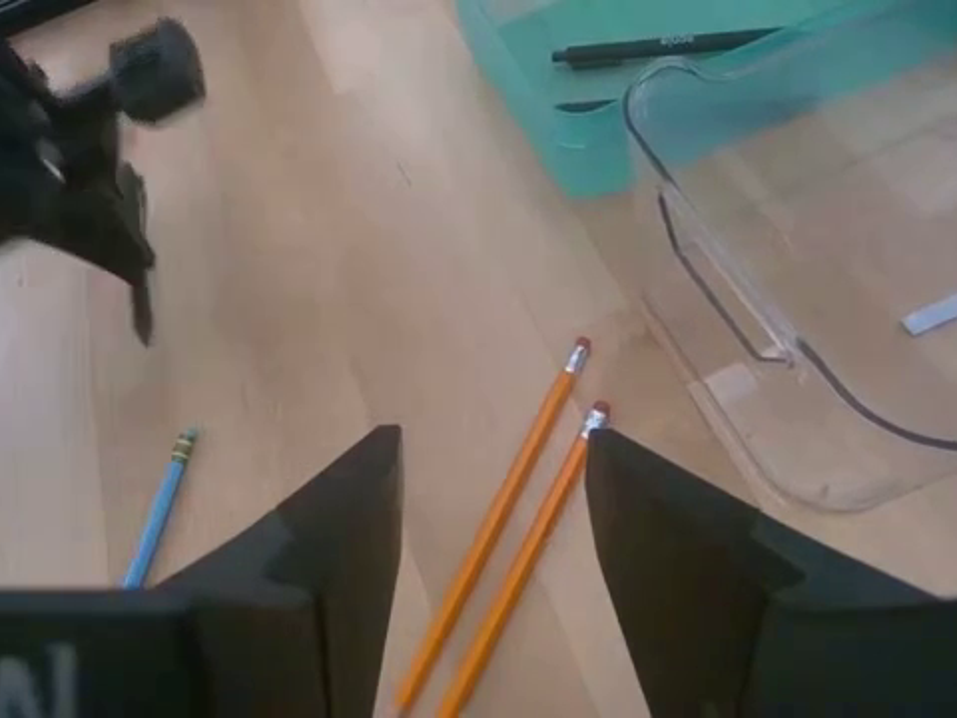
On the horizontal interval spanning the centers of the orange pencil located at (559, 391) and the light-blue pencil located at (160, 507), which end, left or right, is the light-blue pencil located at (160, 507) at?
left
To push the light-blue pencil located at (160, 507) aside, should the gripper travel along the right or left part of the frame?
left
If someone viewed this photo upside down, would the light-blue pencil located at (160, 507) look lower than the orange pencil located at (559, 391) to them?
no
